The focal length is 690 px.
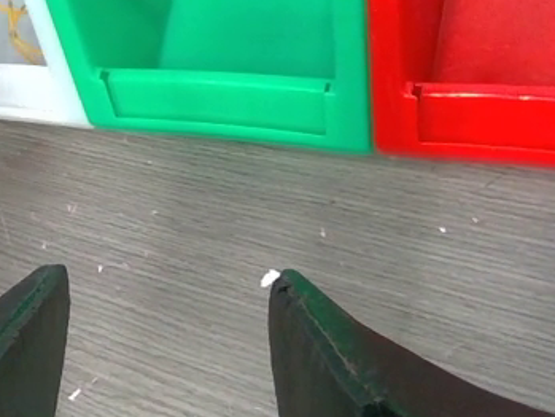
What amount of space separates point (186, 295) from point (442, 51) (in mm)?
142

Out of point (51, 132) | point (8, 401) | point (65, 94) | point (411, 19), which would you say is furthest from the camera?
point (51, 132)

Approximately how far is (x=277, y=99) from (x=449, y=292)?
0.307 feet

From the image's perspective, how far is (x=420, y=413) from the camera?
72 millimetres

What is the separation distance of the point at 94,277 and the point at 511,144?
18.4 cm

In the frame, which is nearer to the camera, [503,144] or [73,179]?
[503,144]

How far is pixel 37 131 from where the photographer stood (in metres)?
0.334

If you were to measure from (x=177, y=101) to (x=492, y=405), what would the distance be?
0.677 feet

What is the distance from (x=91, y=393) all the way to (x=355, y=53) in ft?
0.612

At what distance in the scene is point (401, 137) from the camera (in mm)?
239

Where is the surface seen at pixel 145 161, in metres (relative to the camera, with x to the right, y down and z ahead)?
(-0.061, -0.022, 0.311)

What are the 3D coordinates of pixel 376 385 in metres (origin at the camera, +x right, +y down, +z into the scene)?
(0.011, 0.021, 0.084)

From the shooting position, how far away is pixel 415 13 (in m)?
0.232

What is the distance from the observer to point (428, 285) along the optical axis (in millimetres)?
264

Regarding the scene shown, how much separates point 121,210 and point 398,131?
136mm

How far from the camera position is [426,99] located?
22.7 centimetres

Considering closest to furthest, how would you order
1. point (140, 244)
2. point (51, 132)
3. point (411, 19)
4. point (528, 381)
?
point (411, 19), point (528, 381), point (140, 244), point (51, 132)

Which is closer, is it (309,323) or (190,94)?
(309,323)

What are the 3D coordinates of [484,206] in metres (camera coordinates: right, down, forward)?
(0.074, -0.001, 0.262)

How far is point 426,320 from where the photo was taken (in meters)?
0.262

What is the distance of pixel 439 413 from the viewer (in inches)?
2.90

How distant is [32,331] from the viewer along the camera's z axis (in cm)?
10.9
